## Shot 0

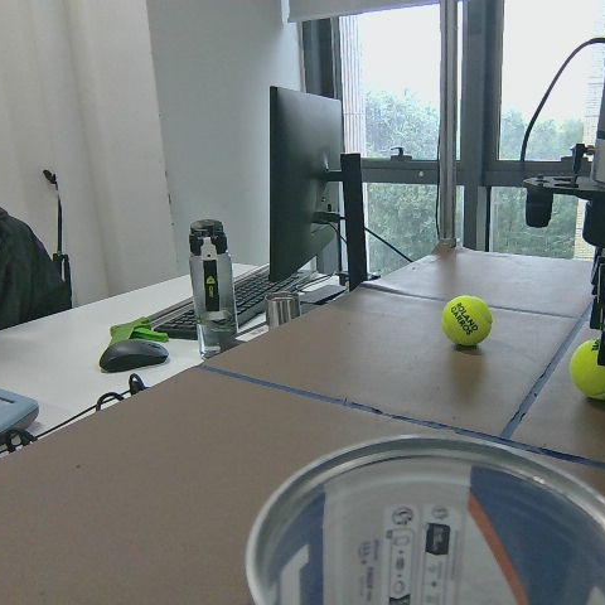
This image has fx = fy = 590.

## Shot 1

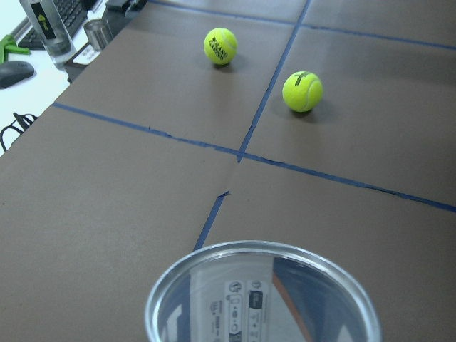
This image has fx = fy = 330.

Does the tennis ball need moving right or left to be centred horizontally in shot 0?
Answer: Left.
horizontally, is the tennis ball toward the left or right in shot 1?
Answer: Right.
